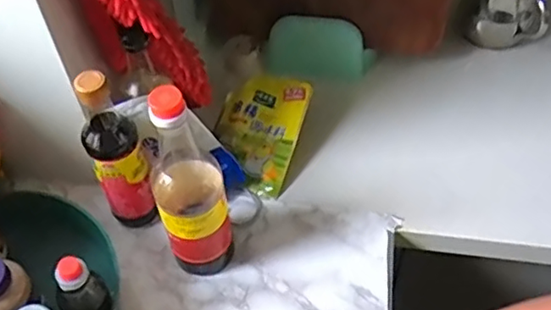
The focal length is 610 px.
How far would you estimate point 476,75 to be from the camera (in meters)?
0.969

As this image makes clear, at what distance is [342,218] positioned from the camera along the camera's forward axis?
31.07 inches

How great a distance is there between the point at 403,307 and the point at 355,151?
0.291 meters

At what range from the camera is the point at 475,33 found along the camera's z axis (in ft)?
3.304

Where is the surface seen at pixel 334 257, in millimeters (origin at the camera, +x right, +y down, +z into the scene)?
(74, 129, 764)

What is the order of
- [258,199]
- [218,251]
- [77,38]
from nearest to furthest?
[77,38] → [218,251] → [258,199]

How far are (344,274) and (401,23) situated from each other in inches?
16.32

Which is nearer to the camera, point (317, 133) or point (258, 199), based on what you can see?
point (258, 199)

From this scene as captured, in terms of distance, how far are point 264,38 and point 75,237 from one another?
0.424m

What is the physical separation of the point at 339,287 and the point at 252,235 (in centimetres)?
13.4

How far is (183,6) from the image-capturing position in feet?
2.975

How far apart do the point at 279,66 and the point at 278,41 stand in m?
0.043

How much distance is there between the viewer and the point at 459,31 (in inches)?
39.62

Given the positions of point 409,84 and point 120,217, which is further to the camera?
point 409,84

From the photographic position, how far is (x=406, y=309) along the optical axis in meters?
1.024

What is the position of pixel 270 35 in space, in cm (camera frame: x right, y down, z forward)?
(-0.7, -18.6, 94.8)

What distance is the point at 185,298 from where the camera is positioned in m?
0.728

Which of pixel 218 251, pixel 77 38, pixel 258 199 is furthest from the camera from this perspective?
pixel 258 199

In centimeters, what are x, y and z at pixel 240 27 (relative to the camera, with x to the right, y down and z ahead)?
(-5.5, -20.0, 95.0)

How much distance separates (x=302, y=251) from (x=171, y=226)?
0.609 ft

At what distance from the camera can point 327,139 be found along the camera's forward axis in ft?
3.136

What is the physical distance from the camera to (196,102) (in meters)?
0.768
